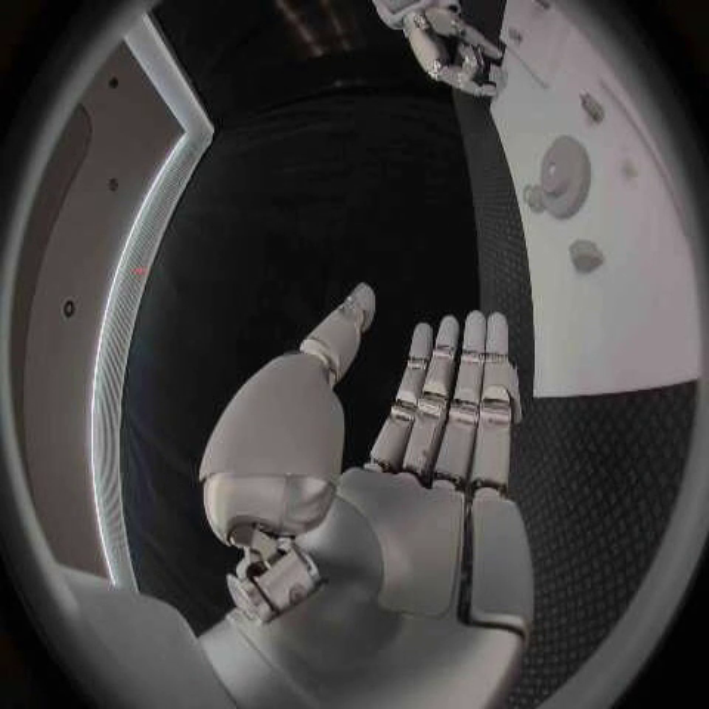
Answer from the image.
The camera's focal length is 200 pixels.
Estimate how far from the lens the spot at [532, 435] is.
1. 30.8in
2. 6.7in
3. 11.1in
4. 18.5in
2.
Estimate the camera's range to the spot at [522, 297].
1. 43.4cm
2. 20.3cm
2.
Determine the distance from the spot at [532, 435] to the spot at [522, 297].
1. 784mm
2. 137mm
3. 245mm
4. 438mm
2.
